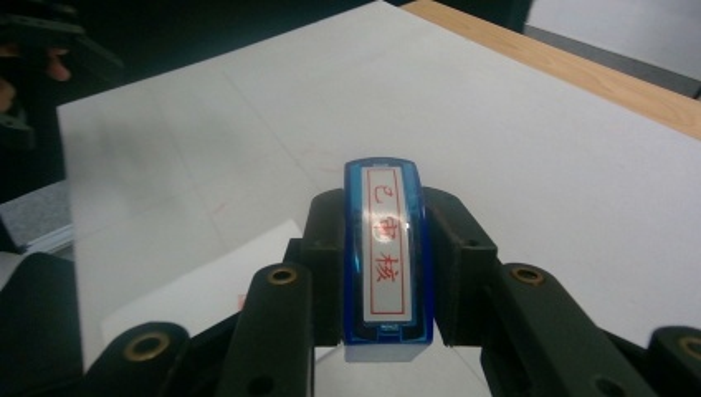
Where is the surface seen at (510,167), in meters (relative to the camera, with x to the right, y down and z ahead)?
(0.140, -0.027, 0.311)

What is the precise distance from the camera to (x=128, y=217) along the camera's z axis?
314mm

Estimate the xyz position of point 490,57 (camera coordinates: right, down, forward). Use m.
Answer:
(0.175, -0.177, 0.444)

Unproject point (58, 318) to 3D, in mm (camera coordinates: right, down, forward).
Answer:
(-234, 96, 287)

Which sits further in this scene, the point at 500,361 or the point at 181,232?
the point at 181,232

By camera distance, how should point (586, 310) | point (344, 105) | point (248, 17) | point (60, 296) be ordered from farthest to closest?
point (248, 17)
point (344, 105)
point (60, 296)
point (586, 310)

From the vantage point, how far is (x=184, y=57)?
60.5 centimetres

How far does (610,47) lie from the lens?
1386mm

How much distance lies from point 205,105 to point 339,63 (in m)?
0.174

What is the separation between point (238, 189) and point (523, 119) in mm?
284

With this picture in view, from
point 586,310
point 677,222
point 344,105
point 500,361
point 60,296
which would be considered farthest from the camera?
point 344,105

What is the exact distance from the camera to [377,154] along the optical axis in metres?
0.340

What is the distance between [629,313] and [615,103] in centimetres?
27.0

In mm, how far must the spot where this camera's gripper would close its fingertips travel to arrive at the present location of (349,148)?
244

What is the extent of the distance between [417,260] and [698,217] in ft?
0.959

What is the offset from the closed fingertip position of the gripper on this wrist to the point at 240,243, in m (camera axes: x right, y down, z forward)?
(-0.095, 0.027, 0.170)

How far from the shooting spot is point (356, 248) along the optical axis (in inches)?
3.42

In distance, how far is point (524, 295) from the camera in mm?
64

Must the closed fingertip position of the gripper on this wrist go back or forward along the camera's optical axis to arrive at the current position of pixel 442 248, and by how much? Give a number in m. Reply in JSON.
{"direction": "back", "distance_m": 0.030}

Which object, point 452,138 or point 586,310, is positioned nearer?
point 586,310

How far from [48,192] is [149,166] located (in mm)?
1340

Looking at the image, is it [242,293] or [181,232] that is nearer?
[242,293]

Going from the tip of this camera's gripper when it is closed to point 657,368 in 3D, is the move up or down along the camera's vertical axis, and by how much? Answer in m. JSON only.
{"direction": "down", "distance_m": 0.019}

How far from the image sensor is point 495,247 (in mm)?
75

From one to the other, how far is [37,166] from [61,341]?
1.044 metres

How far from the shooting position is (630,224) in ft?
0.854

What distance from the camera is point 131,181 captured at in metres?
0.345
